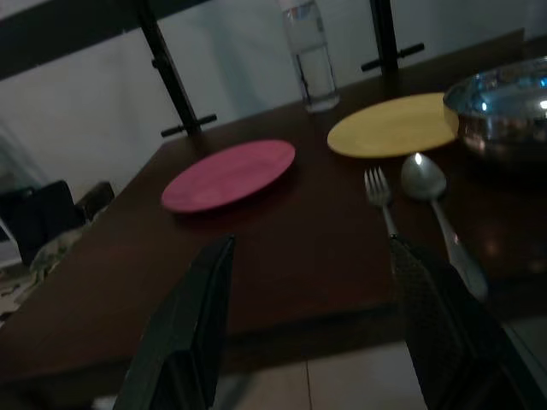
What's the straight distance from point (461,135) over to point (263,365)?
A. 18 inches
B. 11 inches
B
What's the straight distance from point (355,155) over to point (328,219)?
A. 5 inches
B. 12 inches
A
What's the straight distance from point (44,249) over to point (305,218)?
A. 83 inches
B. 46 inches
B
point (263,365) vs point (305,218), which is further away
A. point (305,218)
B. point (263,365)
A
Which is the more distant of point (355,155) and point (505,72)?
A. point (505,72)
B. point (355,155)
B
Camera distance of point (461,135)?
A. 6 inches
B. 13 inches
B
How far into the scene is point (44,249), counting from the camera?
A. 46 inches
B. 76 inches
A
